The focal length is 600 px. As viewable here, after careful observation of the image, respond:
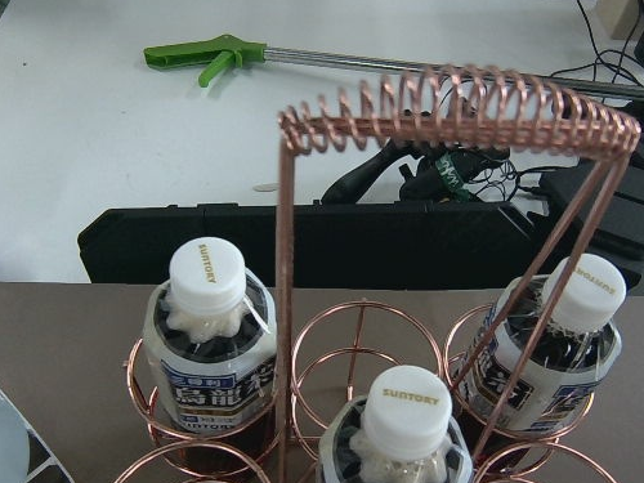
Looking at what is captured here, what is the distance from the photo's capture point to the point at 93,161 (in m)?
0.74

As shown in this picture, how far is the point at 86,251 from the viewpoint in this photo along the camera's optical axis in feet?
1.61

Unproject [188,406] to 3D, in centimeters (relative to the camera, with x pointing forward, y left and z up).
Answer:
(28.5, 6.3, -7.9)

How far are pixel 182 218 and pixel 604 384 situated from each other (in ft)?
1.11

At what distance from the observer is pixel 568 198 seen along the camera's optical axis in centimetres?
52.0

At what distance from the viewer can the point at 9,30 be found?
94.2 cm

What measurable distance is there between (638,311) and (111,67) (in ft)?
2.46

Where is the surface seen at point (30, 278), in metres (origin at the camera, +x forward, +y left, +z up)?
(0.623, 0.298, -0.039)

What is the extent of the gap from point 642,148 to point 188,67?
0.60 m

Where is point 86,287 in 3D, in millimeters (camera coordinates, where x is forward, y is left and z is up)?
(483, 186, -37)

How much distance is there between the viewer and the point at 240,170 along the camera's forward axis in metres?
0.73

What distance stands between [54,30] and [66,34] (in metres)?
0.02

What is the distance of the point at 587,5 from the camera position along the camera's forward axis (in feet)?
3.35

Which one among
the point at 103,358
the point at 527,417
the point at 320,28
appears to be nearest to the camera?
the point at 527,417

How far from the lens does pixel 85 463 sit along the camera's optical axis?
0.39 metres

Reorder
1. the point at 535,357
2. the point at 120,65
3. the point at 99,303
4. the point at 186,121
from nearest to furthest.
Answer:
the point at 535,357 → the point at 99,303 → the point at 186,121 → the point at 120,65

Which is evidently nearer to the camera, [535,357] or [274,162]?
[535,357]

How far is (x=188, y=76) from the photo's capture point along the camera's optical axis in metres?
0.86

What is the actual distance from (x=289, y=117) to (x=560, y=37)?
3.000 ft

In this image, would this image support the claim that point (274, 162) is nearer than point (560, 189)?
No

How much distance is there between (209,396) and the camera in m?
0.28

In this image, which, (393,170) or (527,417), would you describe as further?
(393,170)

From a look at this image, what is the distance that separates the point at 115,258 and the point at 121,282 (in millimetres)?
30
